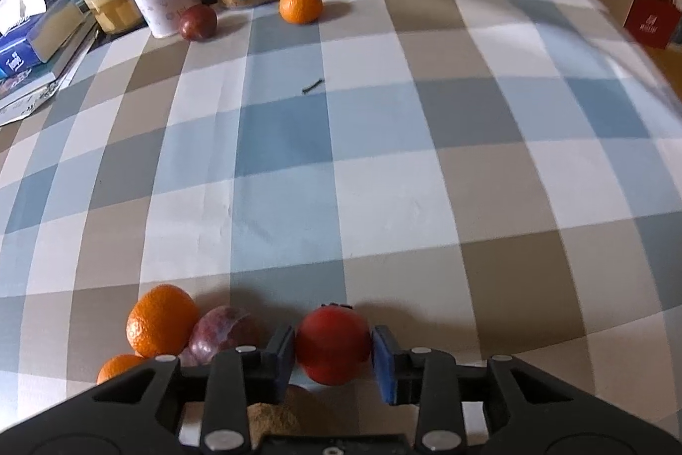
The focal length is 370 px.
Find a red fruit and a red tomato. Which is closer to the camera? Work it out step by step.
Red fruit: at (200, 20), depth ≈ 28.1 cm
Red tomato: at (332, 338), depth ≈ 13.4 cm
Comparison: 13.4 < 28.1
Answer: red tomato
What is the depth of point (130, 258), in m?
0.216
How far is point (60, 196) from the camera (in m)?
0.251
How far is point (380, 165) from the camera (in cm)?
21.8
